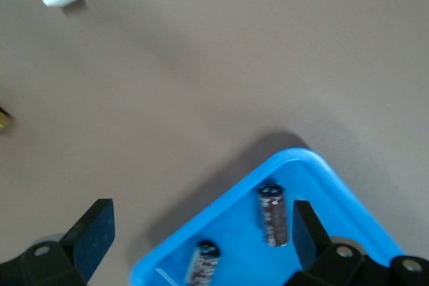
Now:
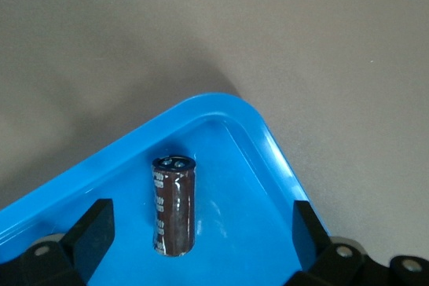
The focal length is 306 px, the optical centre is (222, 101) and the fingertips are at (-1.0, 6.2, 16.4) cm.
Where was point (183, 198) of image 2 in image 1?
[279, 211]
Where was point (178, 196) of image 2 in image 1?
[277, 210]
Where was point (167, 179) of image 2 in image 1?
[270, 201]
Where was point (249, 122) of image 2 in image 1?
[316, 163]
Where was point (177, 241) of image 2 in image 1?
[279, 237]
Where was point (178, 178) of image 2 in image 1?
[276, 200]
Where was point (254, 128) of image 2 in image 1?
[319, 166]
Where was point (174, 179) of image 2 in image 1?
[273, 201]
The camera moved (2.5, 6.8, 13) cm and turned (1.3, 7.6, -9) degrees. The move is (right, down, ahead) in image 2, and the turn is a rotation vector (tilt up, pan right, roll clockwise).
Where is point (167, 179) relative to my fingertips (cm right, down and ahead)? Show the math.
In image 1: (270, 201)
Lens distortion: small
With the camera's turn undone = (270, 201) rotated by (-1.3, -7.6, 9) degrees = (213, 211)
Parallax in x = 213 - 167 = 46 px
Pixels from centre = 213 - 222 = -9 px
Depth = (focal length * move right - pixels from centre * move ahead) / parallax = (306 * 2.5 - (-9) * 13) / 46 = (765 - (-117)) / 46 = 882 / 46 = 19.2 cm
Right of the camera = (x - centre x) * depth / focal length = (167 - 222) * 19.2 / 306 = -3.5 cm
Down from the camera = (y - centre y) * depth / focal length = (179 - 101) * 19.2 / 306 = 4.9 cm
From the fingertips = (right, down, depth) - fingertips = (-3.5, 4.9, 19.2) - (-1.0, 6.2, 16.4) = (-2.5, -1.3, 2.8) cm
Would closing now pinch that exact spot? no
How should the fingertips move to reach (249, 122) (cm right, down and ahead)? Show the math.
In image 1: (316, 163)
Lens distortion: small
With the camera's turn undone = (316, 163) rotated by (-1.3, -7.6, 9) degrees = (263, 179)
Parallax in y = 179 - 122 = 57 px
Pixels from centre = 179 - 101 = 78 px
Depth = (focal length * move down - pixels from centre * move ahead) / parallax = (306 * 6.8 - 78 * 13) / 57 = (2080.8 - 1014) / 57 = 1066.8 / 57 = 18.7 cm
Right of the camera = (x - centre x) * depth / focal length = (249 - 222) * 18.7 / 306 = 1.6 cm
Down from the camera = (y - centre y) * depth / focal length = (122 - 101) * 18.7 / 306 = 1.3 cm
From the fingertips = (right, down, depth) - fingertips = (1.6, 1.3, 18.7) - (-1.0, 6.2, 16.4) = (2.6, -4.9, 2.3) cm
Would closing now pinch that exact spot? no
